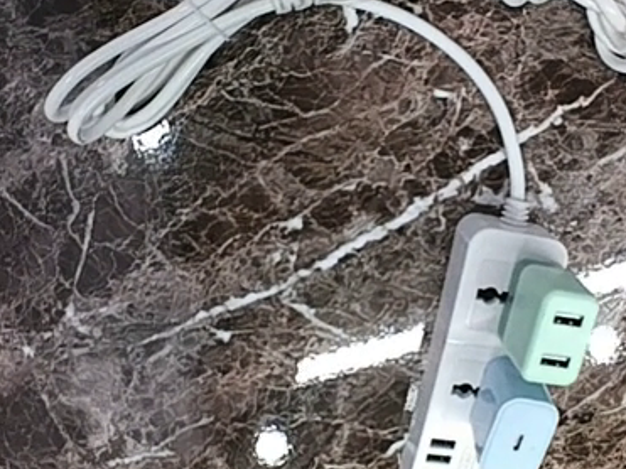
Question: Which has the lower depth value, the spot at 495,97 or the spot at 348,366?
A: the spot at 495,97
B: the spot at 348,366
Answer: A

Question: Which has the lower depth value, the spot at 91,132 or the spot at 147,269?
A: the spot at 91,132
B: the spot at 147,269
Answer: A

Question: For this image, determine the depth of the spot at 140,289.
A: 29.8 centimeters
B: 16.9 centimeters
Answer: A

Question: How far back from the lens is the spot at 458,85?
A: 5.7 centimeters
B: 56.2 centimeters
C: 26.2 centimeters
D: 12.2 centimeters
Answer: C

Question: How distant is the spot at 140,289 from the spot at 348,366?
A: 7.9 centimeters
B: 3.6 centimeters
C: 11.7 centimeters
D: 5.4 centimeters
Answer: C

